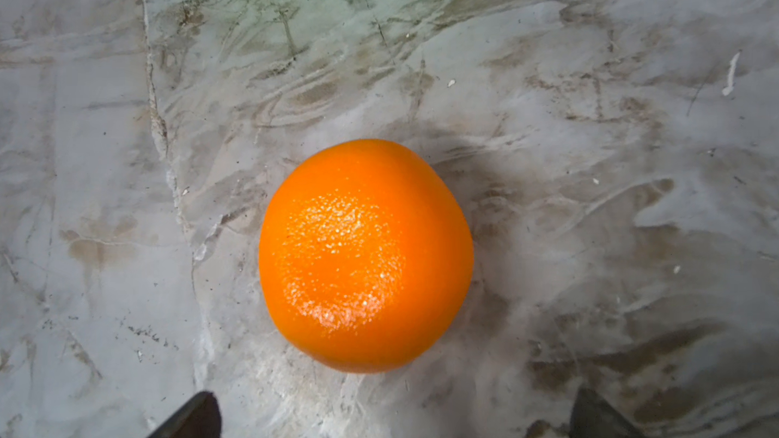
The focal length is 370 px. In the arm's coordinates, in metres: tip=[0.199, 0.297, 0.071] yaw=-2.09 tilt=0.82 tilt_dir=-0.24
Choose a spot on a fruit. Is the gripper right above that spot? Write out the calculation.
Fruit: at (365, 248)
Where the gripper would land: (437, 383)
Gap right in the picture: about -0.012 m
Gap up in the picture: about 0.041 m
Picture right, in the arm's axes = (cos(yaw), sin(yaw)) = (cos(-2.09), sin(-2.09)) = (-0.496, -0.868)
Picture up, in the arm's axes = (-sin(yaw), cos(yaw)) = (0.868, -0.496)
Move = gap right * picture right + gap up * picture up = -0.012 * (-0.496, -0.868) + 0.041 * (0.868, -0.496) = (0.042, -0.010) m
Goal = tip + move = (0.199, 0.297) + (0.042, -0.010) = (0.241, 0.287) m
Length of the move = sqrt(0.042^2 + (-0.010)^2) = 0.043 m
Lined up (within 0.02 m)? 0.043 >= 0.02, so no
